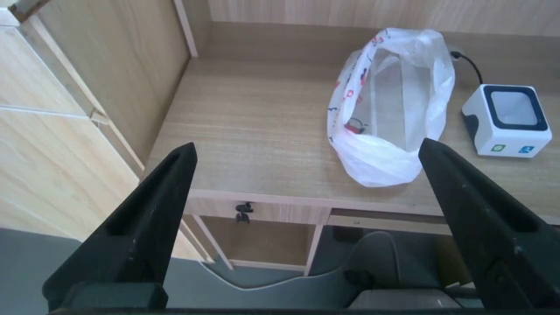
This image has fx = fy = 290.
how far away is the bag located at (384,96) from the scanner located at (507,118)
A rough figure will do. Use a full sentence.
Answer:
Between the scanner located at (507,118) and the bag located at (384,96), the distance is 8 in.
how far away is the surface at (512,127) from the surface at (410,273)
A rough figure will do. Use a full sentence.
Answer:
Between the surface at (410,273) and the surface at (512,127), the distance is 31 in.
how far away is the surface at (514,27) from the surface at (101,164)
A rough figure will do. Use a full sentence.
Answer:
Between the surface at (101,164) and the surface at (514,27), the distance is 37 in.
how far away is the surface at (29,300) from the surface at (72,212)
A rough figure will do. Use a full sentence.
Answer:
Between the surface at (72,212) and the surface at (29,300), the distance is 23 in.
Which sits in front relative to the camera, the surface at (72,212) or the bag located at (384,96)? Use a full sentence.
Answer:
Depth-wise, of the surface at (72,212) and the bag located at (384,96), the nearer is the bag located at (384,96).
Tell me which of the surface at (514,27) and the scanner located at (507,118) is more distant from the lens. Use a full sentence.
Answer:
Of the pair the surface at (514,27) and the scanner located at (507,118), the one farther out is the surface at (514,27).
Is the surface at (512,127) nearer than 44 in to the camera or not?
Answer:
yep
